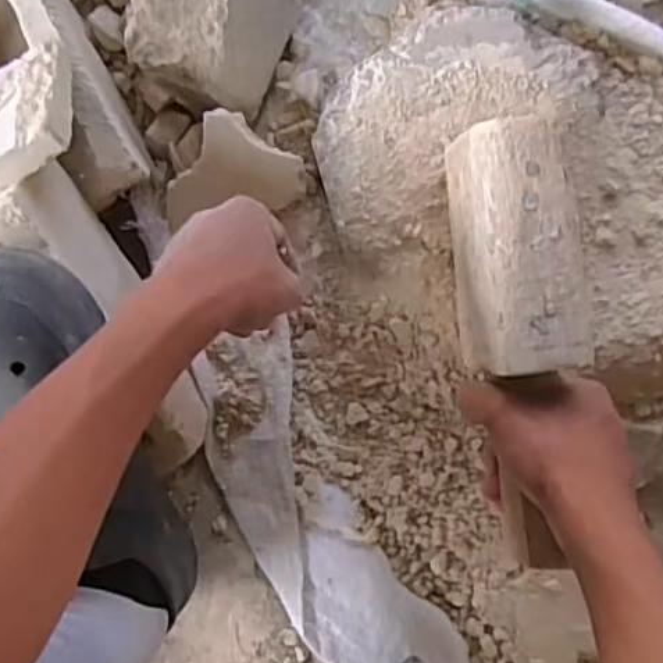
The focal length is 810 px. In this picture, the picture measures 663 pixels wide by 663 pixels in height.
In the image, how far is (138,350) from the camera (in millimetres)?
349

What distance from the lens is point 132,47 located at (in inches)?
21.12

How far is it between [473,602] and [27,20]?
0.499m

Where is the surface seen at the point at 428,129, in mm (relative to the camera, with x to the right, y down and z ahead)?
(64, -133, 535)

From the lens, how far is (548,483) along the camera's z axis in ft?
1.373

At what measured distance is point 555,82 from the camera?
530mm

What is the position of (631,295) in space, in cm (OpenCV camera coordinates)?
(19.2, -2.3, 52.5)

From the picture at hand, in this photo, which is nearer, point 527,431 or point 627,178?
point 527,431

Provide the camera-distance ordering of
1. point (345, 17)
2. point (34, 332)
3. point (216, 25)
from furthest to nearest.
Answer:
point (345, 17), point (216, 25), point (34, 332)

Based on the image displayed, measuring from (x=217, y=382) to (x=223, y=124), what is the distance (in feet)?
0.582

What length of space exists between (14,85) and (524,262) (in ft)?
1.061

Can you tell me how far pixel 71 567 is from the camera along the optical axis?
1.034 ft

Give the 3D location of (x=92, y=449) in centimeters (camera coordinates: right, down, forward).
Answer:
(-9.6, 4.8, 32.5)

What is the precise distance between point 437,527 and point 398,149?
0.262 meters

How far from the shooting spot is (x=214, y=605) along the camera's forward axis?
573 millimetres

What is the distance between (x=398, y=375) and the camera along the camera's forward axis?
1.852 feet

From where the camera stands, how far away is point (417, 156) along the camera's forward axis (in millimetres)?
535

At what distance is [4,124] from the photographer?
47.0 cm

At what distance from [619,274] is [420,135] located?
15.8 centimetres

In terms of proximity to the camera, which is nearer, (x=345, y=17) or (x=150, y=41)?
(x=150, y=41)

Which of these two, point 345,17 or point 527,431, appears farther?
point 345,17

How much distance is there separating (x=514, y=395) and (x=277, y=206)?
8.38 inches

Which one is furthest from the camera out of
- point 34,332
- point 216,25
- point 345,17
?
point 345,17
